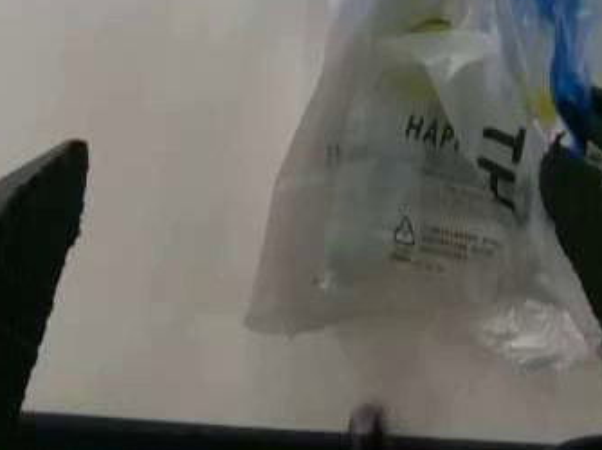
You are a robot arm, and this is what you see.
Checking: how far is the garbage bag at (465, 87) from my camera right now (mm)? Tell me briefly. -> It's about 393 millimeters away.
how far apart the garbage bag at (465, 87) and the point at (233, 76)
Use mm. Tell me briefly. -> ~190 millimeters
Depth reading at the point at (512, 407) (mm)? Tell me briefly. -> Somewhere near 662 millimeters.
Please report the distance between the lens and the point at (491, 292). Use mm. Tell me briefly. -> It's 533 millimeters away.
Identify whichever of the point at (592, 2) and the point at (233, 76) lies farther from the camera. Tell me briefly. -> The point at (233, 76) is further.
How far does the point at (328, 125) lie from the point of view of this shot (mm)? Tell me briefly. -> It's roughly 412 millimeters from the lens.
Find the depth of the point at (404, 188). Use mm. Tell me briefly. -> About 503 millimeters.
